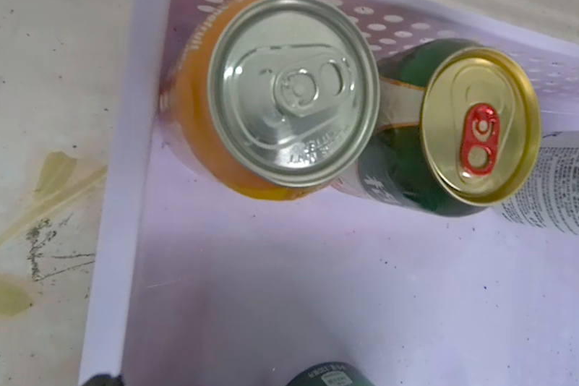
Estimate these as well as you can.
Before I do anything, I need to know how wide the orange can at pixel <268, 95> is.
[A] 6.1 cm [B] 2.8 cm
A
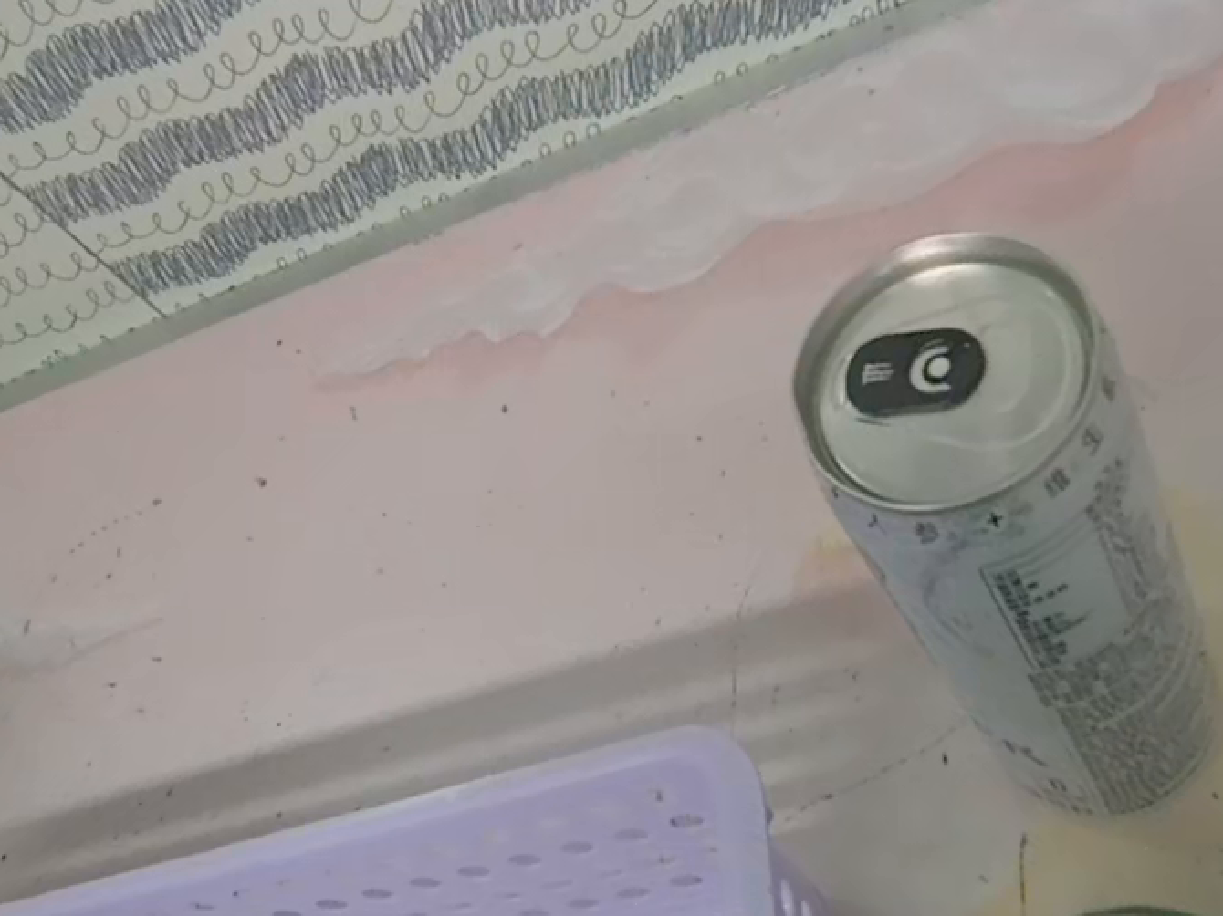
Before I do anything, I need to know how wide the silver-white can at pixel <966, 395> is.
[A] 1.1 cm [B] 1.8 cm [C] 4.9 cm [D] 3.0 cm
C
